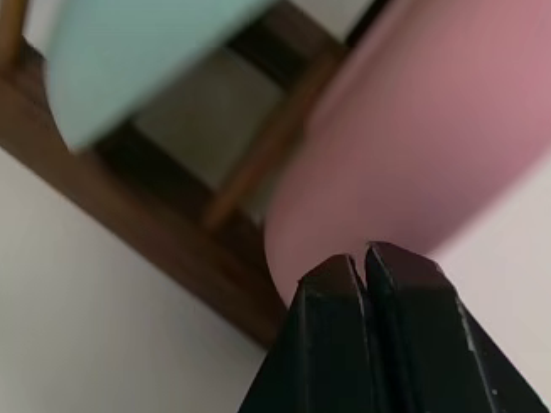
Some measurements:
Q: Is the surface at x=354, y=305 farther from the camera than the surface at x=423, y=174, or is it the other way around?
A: The surface at x=423, y=174.
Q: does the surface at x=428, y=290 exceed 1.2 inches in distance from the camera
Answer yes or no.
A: Yes.
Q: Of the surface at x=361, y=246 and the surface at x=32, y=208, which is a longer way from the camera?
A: The surface at x=32, y=208.
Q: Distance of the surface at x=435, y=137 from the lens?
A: ~3.6 inches.
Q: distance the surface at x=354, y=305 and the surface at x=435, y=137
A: ~1.2 inches.
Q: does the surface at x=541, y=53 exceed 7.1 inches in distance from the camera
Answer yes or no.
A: No.
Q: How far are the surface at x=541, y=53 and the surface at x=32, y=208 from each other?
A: ~6.3 inches.
